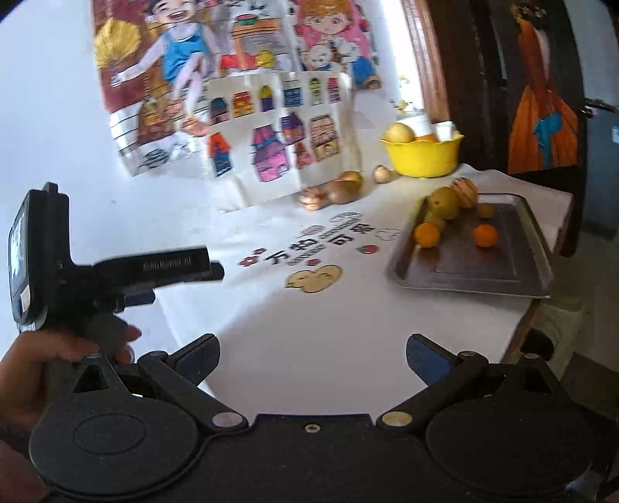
From the lens, the dark tray @ (476,267) is about 31.4 centimeters away.
From the lens, pixel (78,329) is about 14.4 centimeters away.
From the lens, the striped fruit @ (466,192) is about 42.7 centimeters away.
From the lens, the yellow-green pear-like fruit @ (443,203) is about 40.7 centimeters away.
From the lens, the white printed cloth @ (310,321) is about 30.2 centimeters away.
From the lens, the yellow bowl @ (422,155) is about 58.3 centimeters away.
The 3D distance between the dark tray @ (476,267) and the yellow-green pear-like fruit @ (443,203) comes to 13.6 centimeters.
